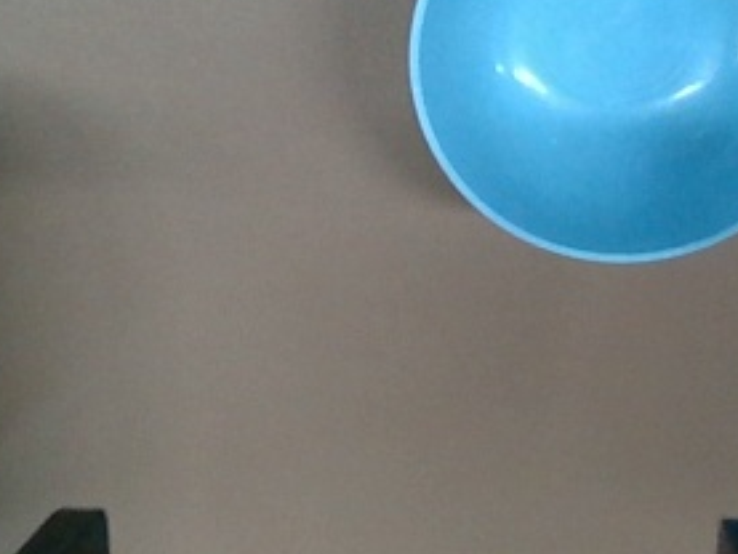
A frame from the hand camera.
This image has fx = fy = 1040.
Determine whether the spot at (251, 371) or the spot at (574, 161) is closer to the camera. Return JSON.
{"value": "spot at (574, 161)"}
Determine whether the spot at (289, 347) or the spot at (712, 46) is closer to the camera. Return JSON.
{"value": "spot at (712, 46)"}
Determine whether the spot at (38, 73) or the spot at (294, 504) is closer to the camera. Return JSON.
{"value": "spot at (38, 73)"}
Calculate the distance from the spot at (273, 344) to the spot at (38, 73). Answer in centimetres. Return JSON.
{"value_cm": 14.0}
